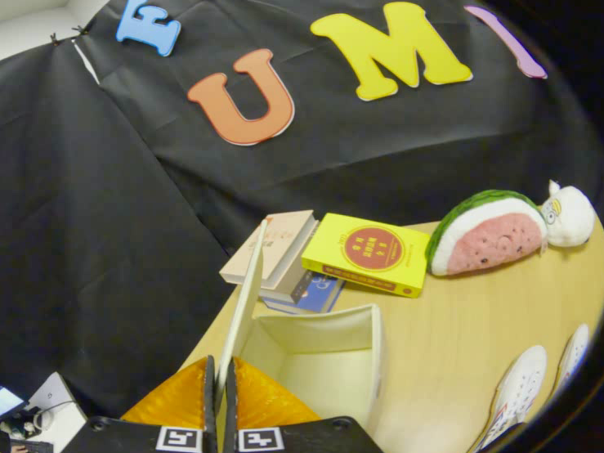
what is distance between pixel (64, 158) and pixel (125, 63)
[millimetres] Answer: About 521 mm
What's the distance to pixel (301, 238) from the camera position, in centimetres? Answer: About 67.6 cm
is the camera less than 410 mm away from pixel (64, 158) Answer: Nope
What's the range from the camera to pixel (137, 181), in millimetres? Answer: About 819 mm
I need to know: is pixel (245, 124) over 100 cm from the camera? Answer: Nope
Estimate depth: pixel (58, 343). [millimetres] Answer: About 519 mm
